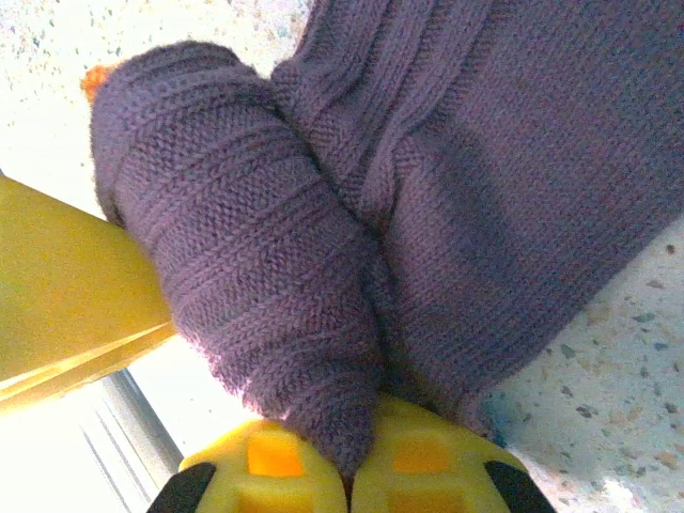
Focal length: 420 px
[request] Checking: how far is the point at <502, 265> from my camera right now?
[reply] ~8.1cm
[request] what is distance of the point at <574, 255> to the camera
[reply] ~7.6cm
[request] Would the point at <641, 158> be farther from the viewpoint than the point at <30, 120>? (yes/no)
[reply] no
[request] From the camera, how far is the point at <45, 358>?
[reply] ~6.4cm
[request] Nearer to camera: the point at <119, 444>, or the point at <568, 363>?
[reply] the point at <568, 363>
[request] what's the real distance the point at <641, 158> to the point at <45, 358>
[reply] ~10.1cm
